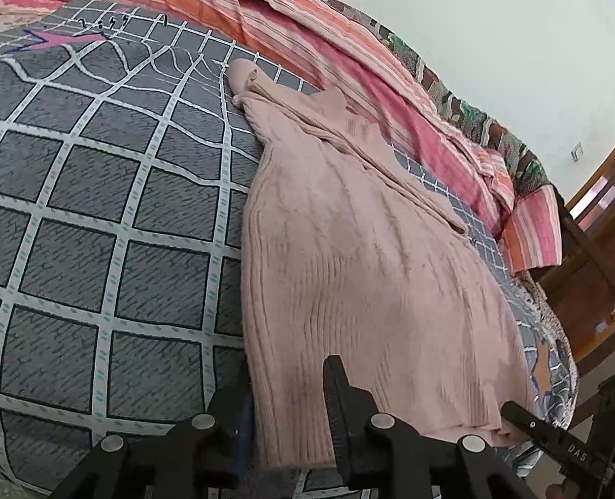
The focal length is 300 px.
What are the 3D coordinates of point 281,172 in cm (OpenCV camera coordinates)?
(-1.6, -4.7, 18.0)

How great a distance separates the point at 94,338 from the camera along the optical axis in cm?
8.5

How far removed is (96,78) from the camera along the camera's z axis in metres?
0.138

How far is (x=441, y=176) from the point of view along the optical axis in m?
0.644

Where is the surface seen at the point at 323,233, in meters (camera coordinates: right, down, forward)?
(0.009, -0.009, 0.167)

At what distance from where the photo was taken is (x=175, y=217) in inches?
4.97

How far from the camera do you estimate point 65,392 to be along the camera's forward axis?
68 millimetres

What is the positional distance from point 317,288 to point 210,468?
3.88 inches

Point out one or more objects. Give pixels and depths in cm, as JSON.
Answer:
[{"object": "grey checked bedspread", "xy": [67, 220], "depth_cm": 9.5}, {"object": "pink sweater", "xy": [361, 260], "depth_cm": 17.6}]

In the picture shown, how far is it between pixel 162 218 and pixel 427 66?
0.867 m

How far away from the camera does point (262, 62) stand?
0.408 meters

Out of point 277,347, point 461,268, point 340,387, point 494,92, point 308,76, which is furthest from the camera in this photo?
point 494,92

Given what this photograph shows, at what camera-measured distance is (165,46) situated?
0.222 m

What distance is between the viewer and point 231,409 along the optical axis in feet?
0.259

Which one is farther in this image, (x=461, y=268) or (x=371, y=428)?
(x=461, y=268)

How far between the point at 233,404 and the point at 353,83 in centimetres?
58.6

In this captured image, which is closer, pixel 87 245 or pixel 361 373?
pixel 87 245

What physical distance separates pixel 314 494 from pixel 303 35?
2.059ft
